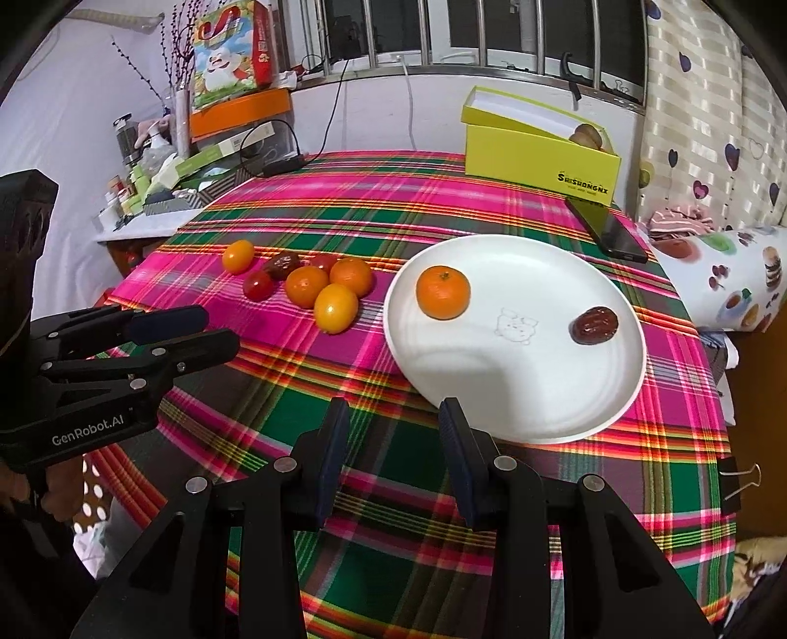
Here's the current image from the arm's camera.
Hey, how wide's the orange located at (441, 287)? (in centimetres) approximately 3.9 centimetres
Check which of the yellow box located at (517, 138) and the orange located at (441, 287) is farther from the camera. the yellow box
